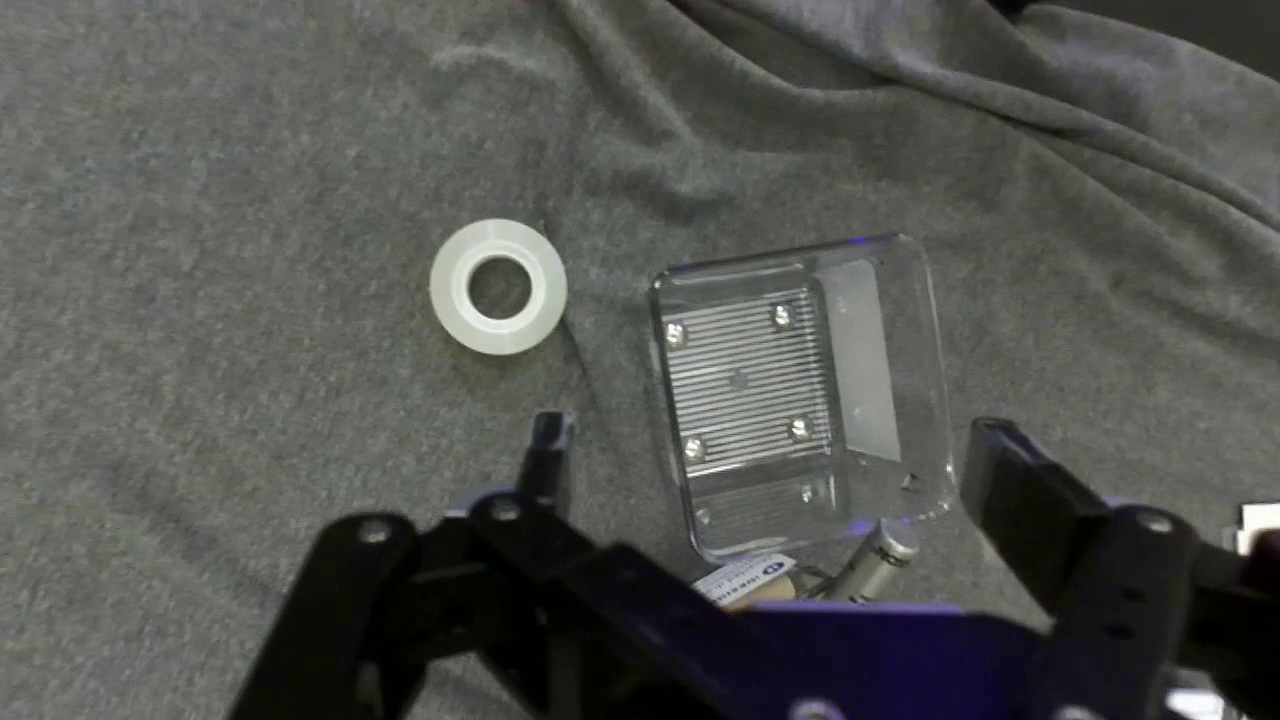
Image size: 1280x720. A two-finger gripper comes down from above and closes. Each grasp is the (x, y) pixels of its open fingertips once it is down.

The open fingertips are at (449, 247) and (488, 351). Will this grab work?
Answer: No

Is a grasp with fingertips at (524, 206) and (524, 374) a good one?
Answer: Yes

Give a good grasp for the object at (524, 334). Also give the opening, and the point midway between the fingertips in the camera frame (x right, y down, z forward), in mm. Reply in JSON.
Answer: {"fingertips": [[407, 302], [588, 278]], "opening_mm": 74, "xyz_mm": [-58, -30, 304]}

